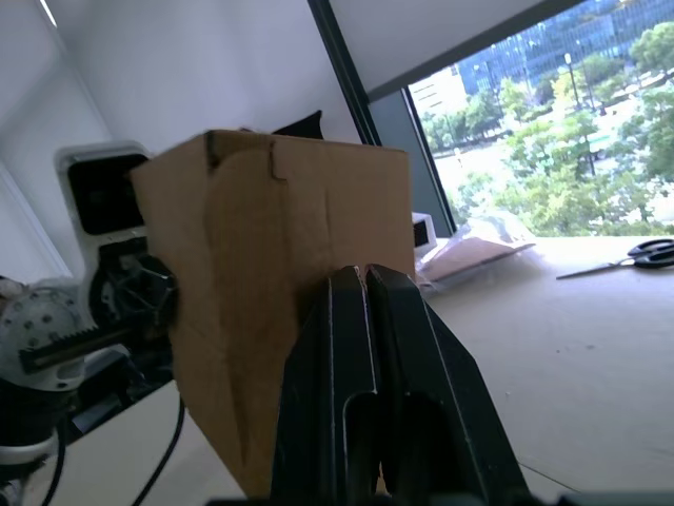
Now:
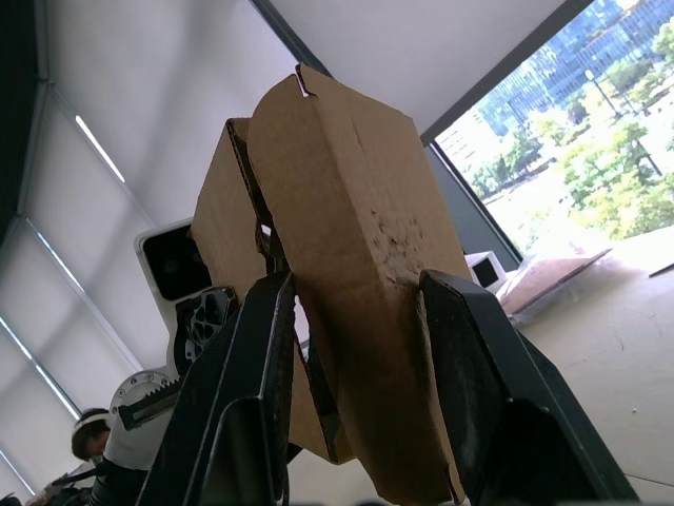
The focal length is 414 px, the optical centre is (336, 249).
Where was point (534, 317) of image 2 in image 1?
[450, 289]
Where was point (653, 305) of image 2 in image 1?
[552, 305]
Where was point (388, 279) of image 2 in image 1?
moved
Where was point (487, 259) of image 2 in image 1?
[423, 222]
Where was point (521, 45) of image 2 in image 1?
[518, 13]
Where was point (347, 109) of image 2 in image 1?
moved
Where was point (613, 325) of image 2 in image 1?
[514, 314]
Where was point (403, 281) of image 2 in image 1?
moved
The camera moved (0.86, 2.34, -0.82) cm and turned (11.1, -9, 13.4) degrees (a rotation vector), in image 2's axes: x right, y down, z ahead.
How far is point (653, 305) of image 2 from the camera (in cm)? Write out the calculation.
Same point in image 1: (552, 305)
Lens distortion: small
With the camera's turn undone = (552, 305) rotated by (-11.1, 9, -13.4) degrees = (671, 331)
Shift in y = 331 - 305 = 26 px
Pixels from centre = 331 - 249 = 82 px
Depth = (focal length * move down - pixels from centre * move ahead) / shift = (414 * 2.34 - 82 * (-0.82)) / 26 = (968.76 - (-67.24)) / 26 = 1036 / 26 = 39.8 cm
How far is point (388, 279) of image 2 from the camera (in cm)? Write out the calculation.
Same point in image 1: it moved, so can't triangulate
Estimated depth: about 8.9 cm
